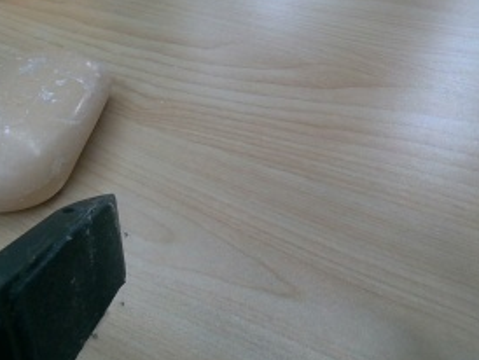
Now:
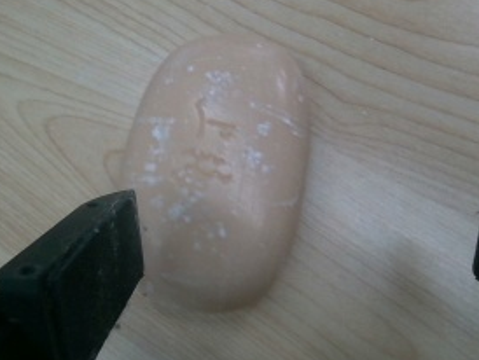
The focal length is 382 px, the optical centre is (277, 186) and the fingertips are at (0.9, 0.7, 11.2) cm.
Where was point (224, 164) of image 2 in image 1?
[22, 98]
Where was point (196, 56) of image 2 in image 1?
[26, 54]
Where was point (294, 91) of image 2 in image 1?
[93, 70]
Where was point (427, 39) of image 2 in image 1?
[214, 65]
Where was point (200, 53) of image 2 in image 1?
[29, 53]
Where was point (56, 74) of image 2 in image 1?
out of view
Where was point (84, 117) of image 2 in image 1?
out of view
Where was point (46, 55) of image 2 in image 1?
out of view
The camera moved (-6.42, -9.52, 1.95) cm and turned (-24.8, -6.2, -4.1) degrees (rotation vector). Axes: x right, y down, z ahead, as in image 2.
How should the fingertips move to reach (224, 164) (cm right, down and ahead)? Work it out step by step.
Match in image 1: (22, 98)
Lens distortion: small
Corrected for the turn = (22, 98) rotated by (24.8, 6.2, 4.1) degrees = (42, -116)
Shift in y = -116 − 164 = -280 px
Pixels from centre = -116 − 186 = -302 px
Depth = (focal length × move down − pixels from centre × move ahead) ÷ shift = (382 × (-9.52) − (-302) × 1.95) ÷ (-280) = (-3636.64 − (-588.9)) ÷ (-280) = -3047.74 ÷ (-280) = 10.9 cm
Right of the camera = (x − centre x) × depth ÷ focal length = (224 − 277) × 10.9 ÷ 382 = -1.5 cm
Down from the camera = (y − centre y) × depth ÷ focal length = (164 − 186) × 10.9 ÷ 382 = -0.6 cm
Offset = (right, down, depth) − fingertips = (-1.5, -0.6, 10.9) − (0.9, 0.7, 11.2) = (-2.4, -1.3, -0.3) cm
Between the fingers? maybe
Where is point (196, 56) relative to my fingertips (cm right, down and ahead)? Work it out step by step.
Match in image 1: (26, 54)
Lens distortion: small
Corrected for the turn = (26, 54) rotated by (24.8, 6.2, 4.1) degrees = (35, -183)
Shift in y = -183 − 56 = -239 px
Pixels from centre = -183 − 186 = -369 px
Depth = (focal length × move down − pixels from centre × move ahead) ÷ shift = (382 × (-9.52) − (-369) × 1.95) ÷ (-239) = (-3636.64 − (-719.55)) ÷ (-239) = -2917.09 ÷ (-239) = 12.2 cm
Right of the camera = (x − centre x) × depth ÷ focal length = (196 − 277) × 12.2 ÷ 382 = -2.6 cm
Down from the camera = (y − centre y) × depth ÷ focal length = (56 − 186) × 12.2 ÷ 382 = -4.2 cm
Offset = (right, down, depth) − fingertips = (-2.6, -4.2, 12.2) − (0.9, 0.7, 11.2) = (-3.5, -4.9, 1.0) cm
Between the fingers? no
